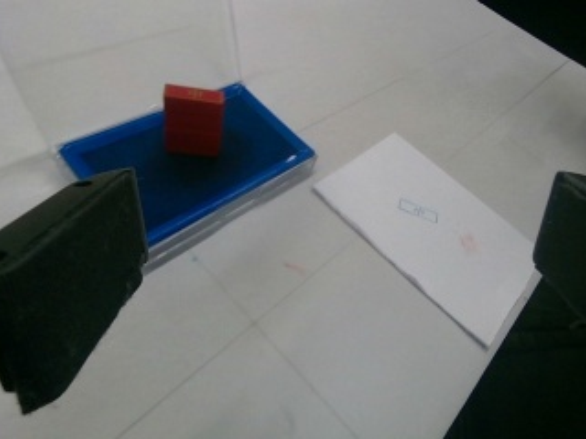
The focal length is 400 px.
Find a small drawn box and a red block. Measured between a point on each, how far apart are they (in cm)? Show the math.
Small drawn box: at (416, 211), depth ≈ 28.8 cm
Red block: at (193, 117), depth ≈ 22.3 cm
Difference across the image ≈ 15.1 cm
Depth difference = 28.8 - 22.3 = 6.5 cm
Straight-line distance = √(difference across the image² + depth difference²) = √(15.1² + 6.5²) = 16.4 cm
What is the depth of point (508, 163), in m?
0.352
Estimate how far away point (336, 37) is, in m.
0.401
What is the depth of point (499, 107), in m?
0.404
